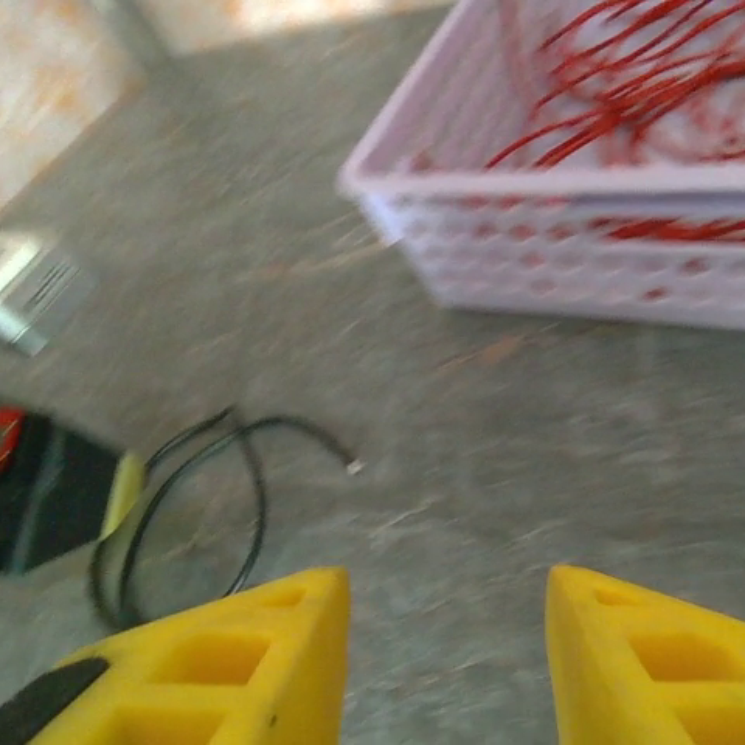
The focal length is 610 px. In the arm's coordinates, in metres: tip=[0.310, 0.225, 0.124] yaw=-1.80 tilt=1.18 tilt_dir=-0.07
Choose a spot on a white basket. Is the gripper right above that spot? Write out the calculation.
White basket: pixel (494, 239)
Spot straight below the gripper: (582, 719)
Offset right in the image ≈ -0.002 m
Offset up in the image ≈ 0.148 m
Image right, in the arm's axes = (cos(yaw), sin(yaw)) = (cos(-1.80), sin(-1.80)) = (-0.227, -0.974)
Image up, in the arm's axes = (-sin(yaw), cos(yaw)) = (0.974, -0.227)
Move = offset right × image right + offset up × image up = -0.002 × (-0.227, -0.974) + 0.148 × (0.974, -0.227) = (0.145, -0.032) m
Target = tip + move = (0.310, 0.225) + (0.145, -0.032) = (0.455, 0.193) m
Length of the move = √(0.145² + (-0.032)²) = 0.148 m
Lined up (within 0.02 m)? 0.148 ≥ 0.02, so no
